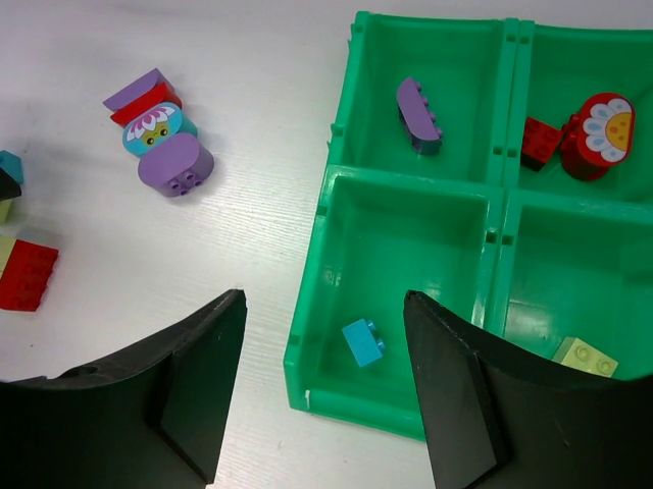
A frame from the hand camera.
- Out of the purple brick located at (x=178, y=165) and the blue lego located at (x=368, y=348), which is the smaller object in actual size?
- The blue lego
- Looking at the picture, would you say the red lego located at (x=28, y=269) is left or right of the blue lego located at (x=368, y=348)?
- Left
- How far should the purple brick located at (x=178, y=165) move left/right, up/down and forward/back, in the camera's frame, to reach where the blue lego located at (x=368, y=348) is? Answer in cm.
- 16.4 cm to the right, 14.8 cm down and 6.0 cm back
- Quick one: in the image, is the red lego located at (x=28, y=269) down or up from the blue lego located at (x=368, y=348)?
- Up
